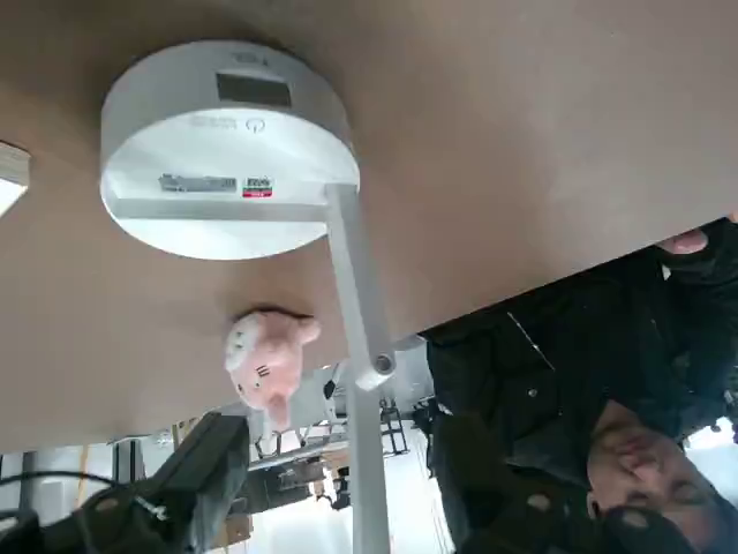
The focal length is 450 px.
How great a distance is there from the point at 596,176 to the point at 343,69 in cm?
22.7

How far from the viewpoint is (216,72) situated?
166 mm

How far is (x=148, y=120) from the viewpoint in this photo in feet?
0.530

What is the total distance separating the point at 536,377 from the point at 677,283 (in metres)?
0.284

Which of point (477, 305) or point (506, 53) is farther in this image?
point (477, 305)

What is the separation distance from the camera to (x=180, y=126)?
0.537 feet

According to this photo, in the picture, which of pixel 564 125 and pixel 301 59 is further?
pixel 564 125

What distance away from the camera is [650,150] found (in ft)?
1.044

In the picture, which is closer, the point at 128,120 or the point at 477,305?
the point at 128,120

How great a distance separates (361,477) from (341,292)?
0.254 ft

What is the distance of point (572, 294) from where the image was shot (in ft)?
2.346

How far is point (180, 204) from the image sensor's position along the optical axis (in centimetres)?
21.0

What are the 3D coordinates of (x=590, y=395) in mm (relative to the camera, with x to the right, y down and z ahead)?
(337, 175, 684)

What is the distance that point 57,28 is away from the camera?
0.517 feet

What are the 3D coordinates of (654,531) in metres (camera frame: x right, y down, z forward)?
(0.053, 0.047, 0.084)

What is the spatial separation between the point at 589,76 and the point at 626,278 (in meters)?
0.575

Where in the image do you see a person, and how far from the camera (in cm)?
[577, 382], 69.3 cm

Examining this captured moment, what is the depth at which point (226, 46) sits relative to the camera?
17.3 centimetres
